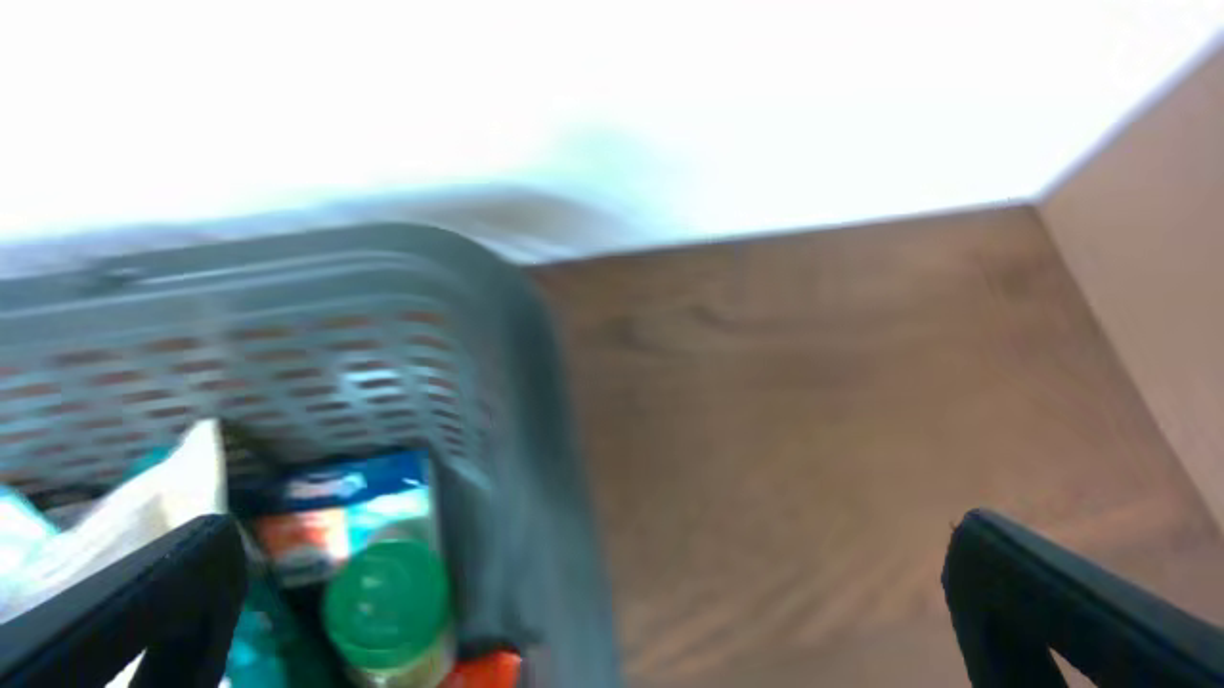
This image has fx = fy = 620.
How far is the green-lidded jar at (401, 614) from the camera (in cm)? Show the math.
Physical span ≈ 6.8 cm
Edges: (324, 614), (450, 614)
Span in the image = 450 - 324 = 126 px
Distance from the camera = focal length · physical span / span in the image = 620 · 6.8 / 126 = 33.5 cm
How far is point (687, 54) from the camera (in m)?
0.39
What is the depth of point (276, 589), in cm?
36.2
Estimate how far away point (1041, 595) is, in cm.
7.3
